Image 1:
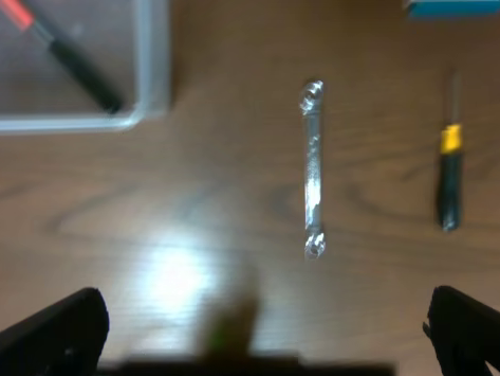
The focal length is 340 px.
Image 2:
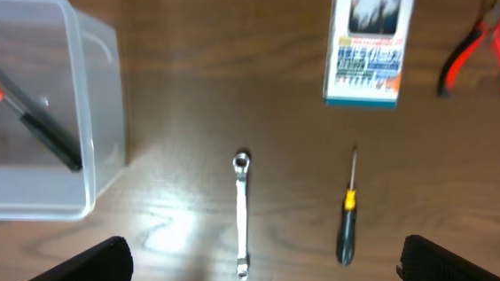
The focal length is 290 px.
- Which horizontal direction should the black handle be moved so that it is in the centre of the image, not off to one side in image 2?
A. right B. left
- B.
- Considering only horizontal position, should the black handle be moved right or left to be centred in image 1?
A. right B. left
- A.
